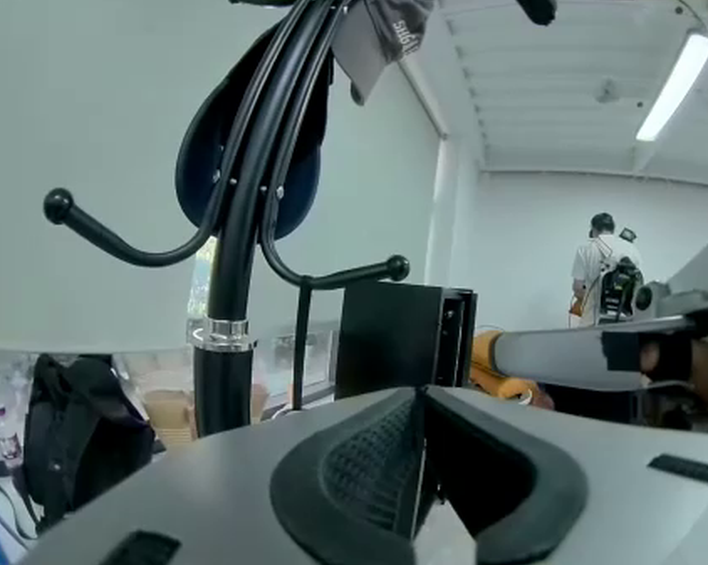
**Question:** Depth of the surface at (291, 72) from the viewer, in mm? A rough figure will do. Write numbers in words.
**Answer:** Two hundred millimetres.

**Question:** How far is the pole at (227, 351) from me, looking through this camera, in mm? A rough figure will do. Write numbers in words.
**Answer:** One hundred ninety-two millimetres.

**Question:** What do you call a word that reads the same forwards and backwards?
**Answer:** A palindrome

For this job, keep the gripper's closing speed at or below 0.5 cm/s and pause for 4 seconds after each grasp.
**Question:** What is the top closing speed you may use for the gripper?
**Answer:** The gripper may close at no more than 0.5 cm/s.

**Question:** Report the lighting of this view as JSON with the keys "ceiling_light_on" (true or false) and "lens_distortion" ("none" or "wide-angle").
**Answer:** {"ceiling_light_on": true, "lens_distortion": "wide-angle"}

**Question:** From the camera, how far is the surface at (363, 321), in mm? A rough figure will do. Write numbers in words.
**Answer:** Eight hundred thirty-six millimetres.

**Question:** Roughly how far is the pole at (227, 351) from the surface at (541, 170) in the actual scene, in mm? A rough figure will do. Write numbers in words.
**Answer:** Three thousand three hundred eighty-three millimetres.

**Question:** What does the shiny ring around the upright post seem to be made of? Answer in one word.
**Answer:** Metal

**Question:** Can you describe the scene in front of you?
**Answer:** I'm in a white-walled room, close to a black coat stand with curved hooks and caps hanging on it. Behind it are a black box-like cabinet and a black bag to the left. On the right, a person in a white top stands with their back to me, wearing some black gear.

